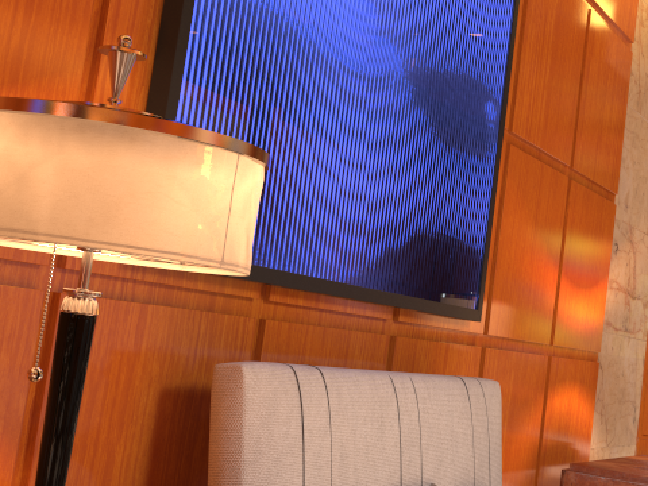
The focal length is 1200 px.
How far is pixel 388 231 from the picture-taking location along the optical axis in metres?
3.67

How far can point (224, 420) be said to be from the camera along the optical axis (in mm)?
2713

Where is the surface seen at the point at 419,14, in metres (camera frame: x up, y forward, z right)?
(0.72, 3.73, 0.30)

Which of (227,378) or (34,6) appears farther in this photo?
(227,378)

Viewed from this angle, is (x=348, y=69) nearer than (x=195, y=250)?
No

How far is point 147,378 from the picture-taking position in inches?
110

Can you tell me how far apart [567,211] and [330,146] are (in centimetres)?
229

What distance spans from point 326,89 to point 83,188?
6.06ft

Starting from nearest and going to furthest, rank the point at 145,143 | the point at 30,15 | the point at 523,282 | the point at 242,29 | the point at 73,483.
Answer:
the point at 145,143
the point at 30,15
the point at 73,483
the point at 242,29
the point at 523,282

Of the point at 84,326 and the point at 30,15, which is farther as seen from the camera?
the point at 30,15

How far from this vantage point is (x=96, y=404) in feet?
8.69

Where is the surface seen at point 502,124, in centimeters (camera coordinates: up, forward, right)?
(44, 440, 67)

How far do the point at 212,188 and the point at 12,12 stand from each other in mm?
963

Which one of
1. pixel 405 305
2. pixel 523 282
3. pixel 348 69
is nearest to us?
pixel 348 69

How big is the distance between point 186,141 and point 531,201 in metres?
3.52

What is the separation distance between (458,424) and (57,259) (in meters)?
1.58

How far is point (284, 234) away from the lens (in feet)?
10.3

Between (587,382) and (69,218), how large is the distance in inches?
183

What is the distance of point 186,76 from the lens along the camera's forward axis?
8.95 feet

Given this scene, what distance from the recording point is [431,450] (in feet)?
11.4

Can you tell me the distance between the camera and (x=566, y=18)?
510 centimetres

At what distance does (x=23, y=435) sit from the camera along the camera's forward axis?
250cm

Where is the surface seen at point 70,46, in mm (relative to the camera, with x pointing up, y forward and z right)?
(403, 2472, -516)
